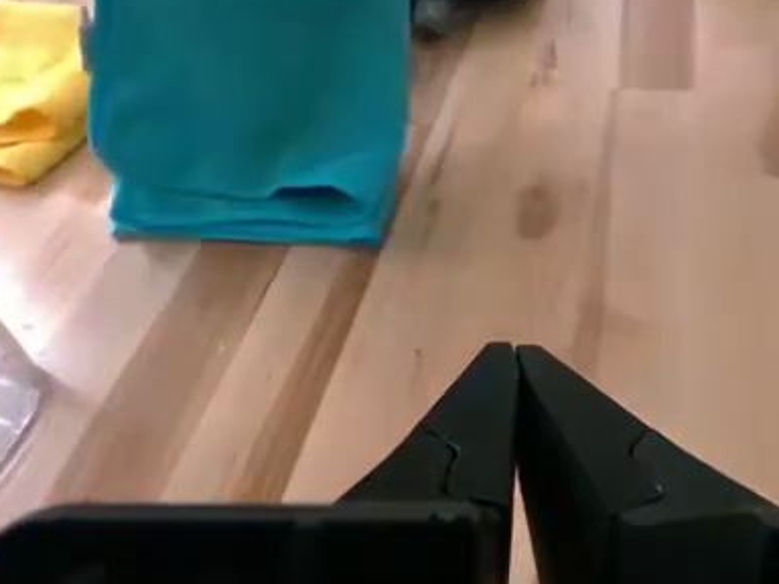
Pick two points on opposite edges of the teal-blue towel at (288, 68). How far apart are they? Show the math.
Physical size ≈ 13.8 cm
Edges: (87, 61), (409, 73)
Size in the image = sqrt((409 - 87)^2 + (73 - 61)^2) = 322 px
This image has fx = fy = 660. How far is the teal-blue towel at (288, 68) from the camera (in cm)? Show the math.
Distance = focal length * physical size / size in the image = 660 * 13.8 / 322 = 28.3 cm
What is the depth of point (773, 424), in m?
0.227
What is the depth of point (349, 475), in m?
0.232
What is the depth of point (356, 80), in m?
0.285
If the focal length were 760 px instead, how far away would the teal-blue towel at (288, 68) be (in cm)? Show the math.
Distance = focal length * physical size / size in the image = 760 * 13.8 / 322 = 32.6 cm
